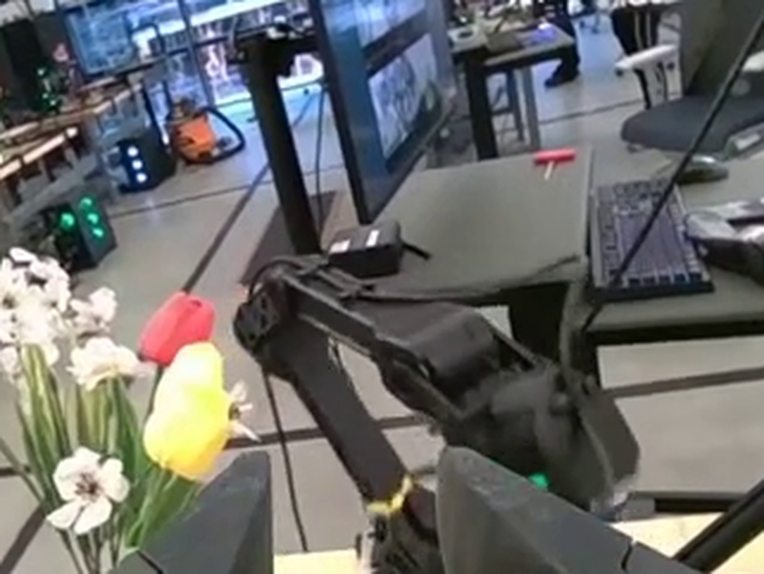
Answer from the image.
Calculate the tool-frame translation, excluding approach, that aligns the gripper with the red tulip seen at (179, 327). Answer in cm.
Left by 6.6 centimeters; down by 8.5 centimeters.
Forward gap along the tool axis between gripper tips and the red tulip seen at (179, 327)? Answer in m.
About 0.308 meters.
